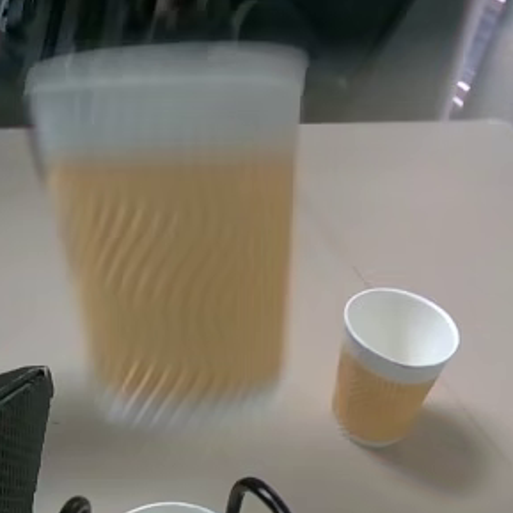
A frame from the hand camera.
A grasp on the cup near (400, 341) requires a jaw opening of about 6.1 centimetres.
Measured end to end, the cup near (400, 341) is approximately 10.1 centimetres.
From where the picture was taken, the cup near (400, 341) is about 45.7 centimetres away.
